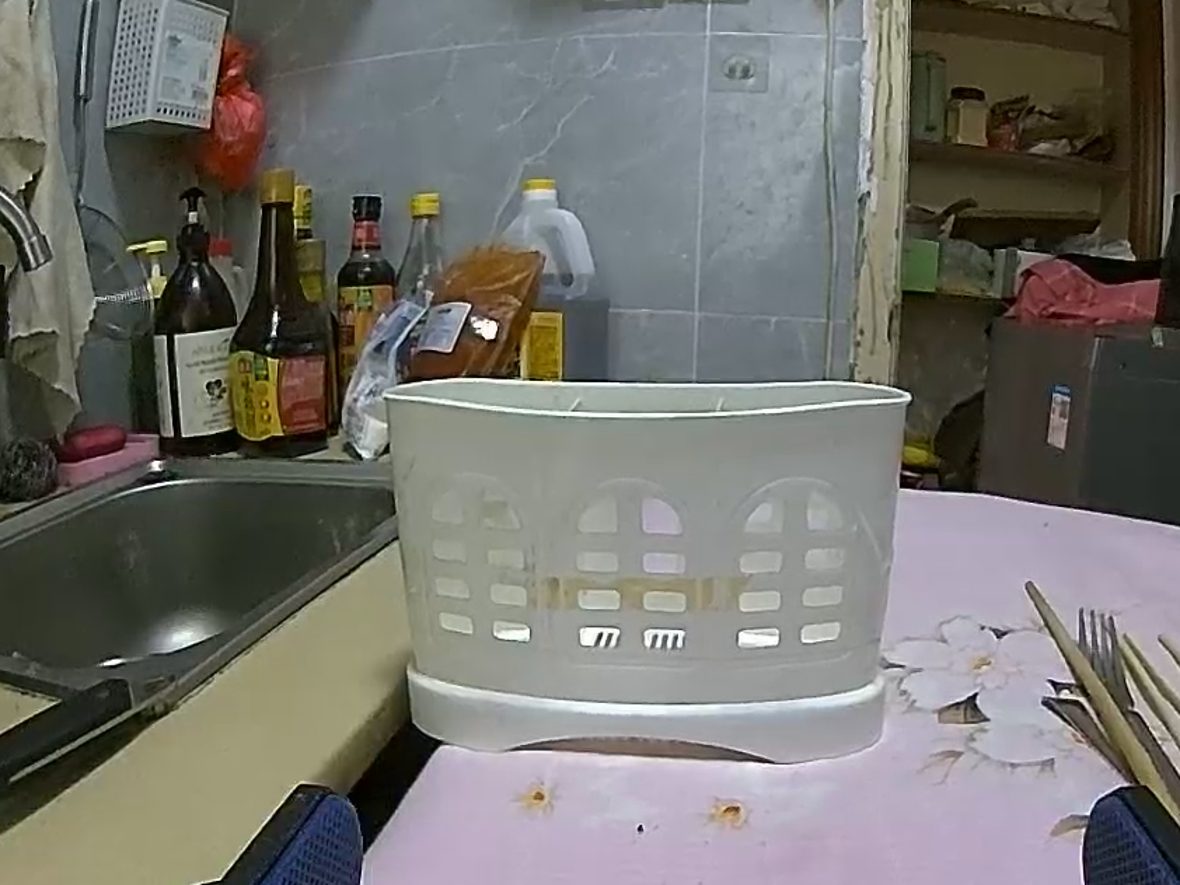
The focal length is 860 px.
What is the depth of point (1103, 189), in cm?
191.1
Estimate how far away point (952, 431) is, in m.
1.796
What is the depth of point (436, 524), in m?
0.290
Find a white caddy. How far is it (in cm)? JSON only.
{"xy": [648, 558], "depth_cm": 28.1}
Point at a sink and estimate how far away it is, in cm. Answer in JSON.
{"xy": [150, 558], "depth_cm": 64.1}
